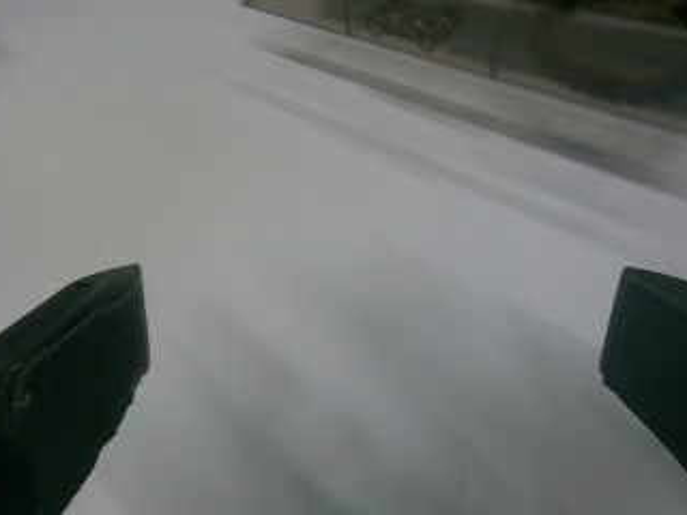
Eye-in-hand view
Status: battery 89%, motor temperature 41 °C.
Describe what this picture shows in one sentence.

A wrist camera view shows dark gripper fingers at the left and right edges over a mostly empty white surface with soft shadows, and a blurry, darker area at the top right.

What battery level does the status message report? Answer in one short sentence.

The battery level is 89%.

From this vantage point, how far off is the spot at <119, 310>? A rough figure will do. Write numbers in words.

Seventy-eight millimetres.

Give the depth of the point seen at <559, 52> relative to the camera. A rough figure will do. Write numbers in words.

One hundred fifty-eight millimetres.

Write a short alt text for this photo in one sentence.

Two dark gripper fingers above a plain white surface, with a blurry transparent-looking panel at the top right.

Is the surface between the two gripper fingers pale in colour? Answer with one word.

Yes

